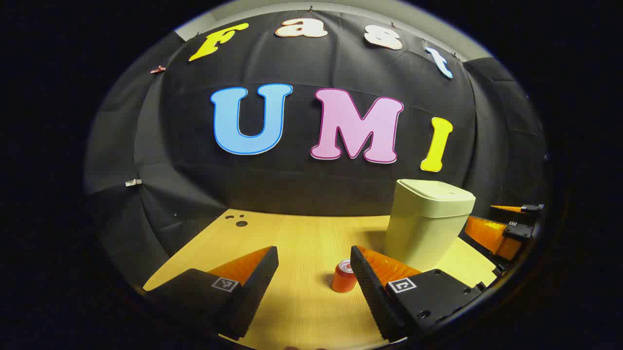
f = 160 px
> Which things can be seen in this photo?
The photo shows a table, a small red can, a pale yellow-green bin, black and orange gripper fingers, and colourful letters on a black cloth backdrop.
> How far off is the wooden desktop @ column 302, row 233 from whoever took this picture (cm)?
Approx. 59.0 centimeters.
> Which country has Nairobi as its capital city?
Nairobi is the capital city of Kenya.
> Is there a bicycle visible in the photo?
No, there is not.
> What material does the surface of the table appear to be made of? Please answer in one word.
Wood
> Along the viewing direction, how far away is pixel column 207, row 105 (cm)?
Approx. 48.7 centimeters.
